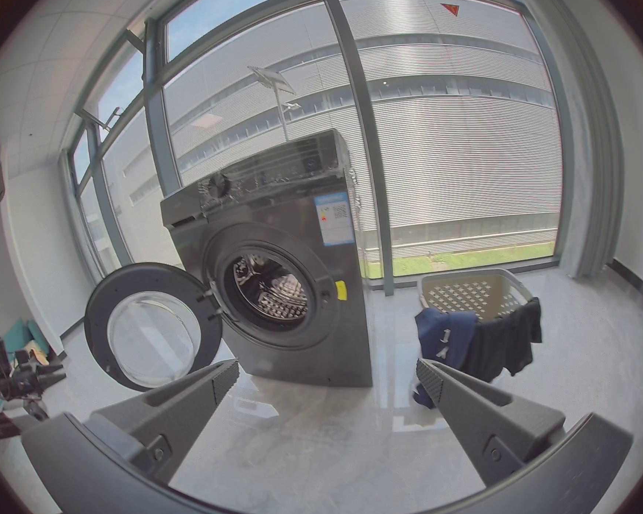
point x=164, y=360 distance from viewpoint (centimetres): 44.3
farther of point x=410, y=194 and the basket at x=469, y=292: point x=410, y=194
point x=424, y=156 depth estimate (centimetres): 95.6
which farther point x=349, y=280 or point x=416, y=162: point x=416, y=162
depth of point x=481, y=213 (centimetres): 99.7
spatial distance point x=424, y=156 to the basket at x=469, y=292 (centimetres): 78.9
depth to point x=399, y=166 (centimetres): 101.1
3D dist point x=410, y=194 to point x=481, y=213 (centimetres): 50.3
